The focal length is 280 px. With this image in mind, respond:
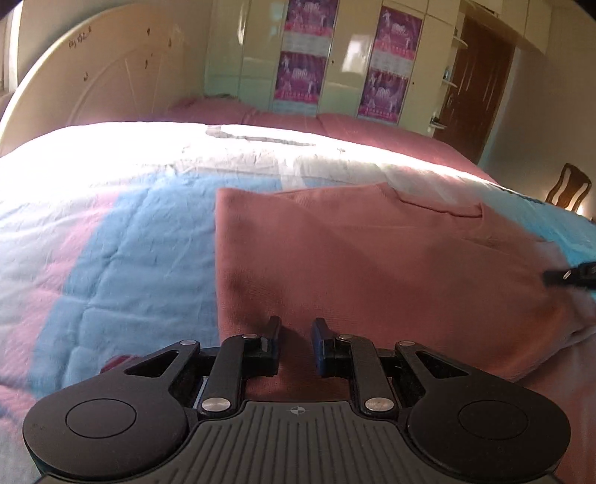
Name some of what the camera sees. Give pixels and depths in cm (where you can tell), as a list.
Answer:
- pink knit sweater (372,260): 19.9 cm
- cream headboard (93,86): 58.9 cm
- wooden chair (568,191)

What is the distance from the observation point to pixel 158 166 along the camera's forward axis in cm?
28.0

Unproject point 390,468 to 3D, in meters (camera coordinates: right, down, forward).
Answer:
(0.017, 0.040, 0.040)

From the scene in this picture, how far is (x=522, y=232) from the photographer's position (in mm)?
338

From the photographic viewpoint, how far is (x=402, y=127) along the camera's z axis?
94.60 inches

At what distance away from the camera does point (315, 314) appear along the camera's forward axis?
0.524 ft

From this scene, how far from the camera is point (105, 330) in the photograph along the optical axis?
0.130 m

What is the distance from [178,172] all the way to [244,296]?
19.6 centimetres

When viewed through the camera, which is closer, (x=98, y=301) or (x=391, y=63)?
(x=98, y=301)

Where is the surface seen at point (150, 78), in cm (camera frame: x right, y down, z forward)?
(-71.8, -85.6, 97.0)

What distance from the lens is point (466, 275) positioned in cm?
20.9

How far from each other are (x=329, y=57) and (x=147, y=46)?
1648 millimetres

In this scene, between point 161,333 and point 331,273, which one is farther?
point 331,273

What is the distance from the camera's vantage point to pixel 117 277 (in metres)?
0.160

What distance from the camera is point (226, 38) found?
5.694 feet

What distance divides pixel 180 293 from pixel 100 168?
8.92 inches

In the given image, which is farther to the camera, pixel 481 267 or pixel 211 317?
pixel 481 267

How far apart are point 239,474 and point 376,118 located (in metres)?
2.769
